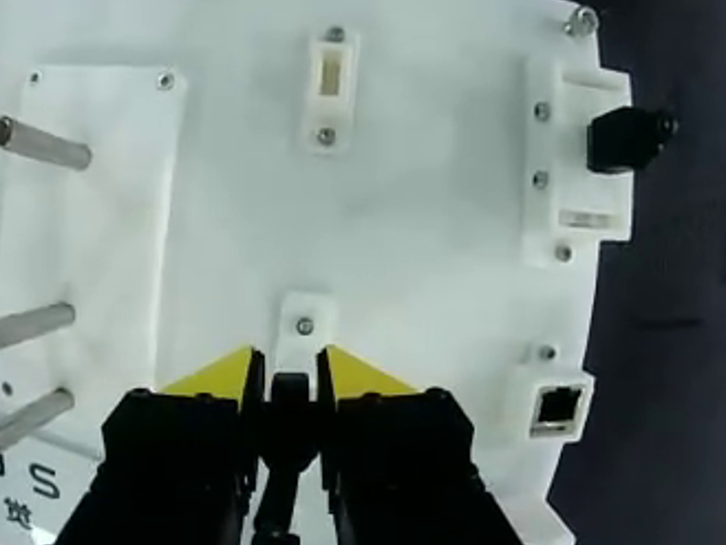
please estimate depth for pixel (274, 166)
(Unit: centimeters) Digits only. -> 13.2
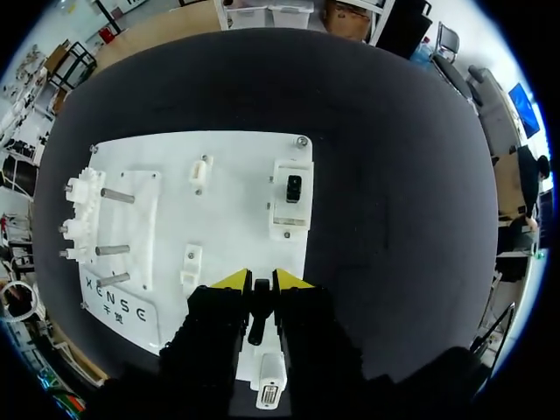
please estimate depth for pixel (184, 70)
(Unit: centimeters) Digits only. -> 18.7
